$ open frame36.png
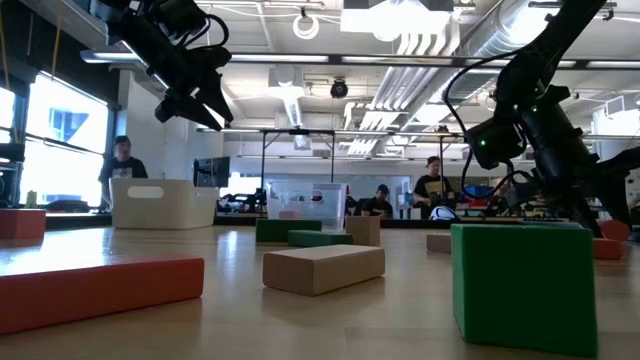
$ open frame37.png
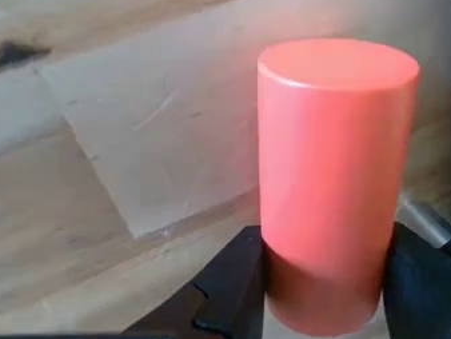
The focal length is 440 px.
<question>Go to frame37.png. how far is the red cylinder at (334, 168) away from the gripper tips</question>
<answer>The separation between the fingertips and the red cylinder at (334, 168) measures 38 millimeters.</answer>
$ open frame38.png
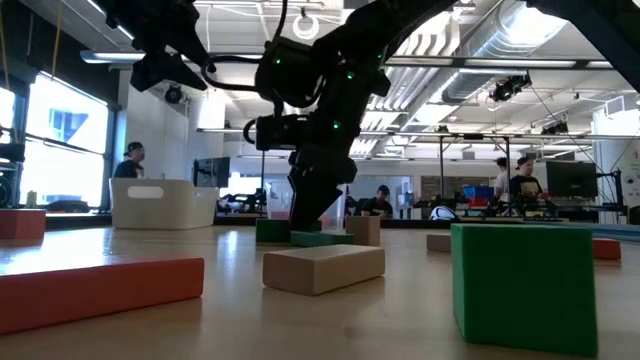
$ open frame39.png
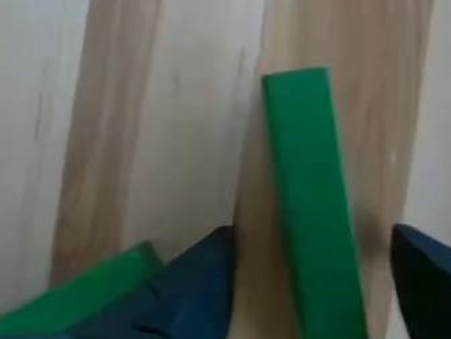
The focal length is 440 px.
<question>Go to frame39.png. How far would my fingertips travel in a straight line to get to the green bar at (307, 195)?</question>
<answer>The green bar at (307, 195) lies roughly 20 millimeters from the fingertips.</answer>
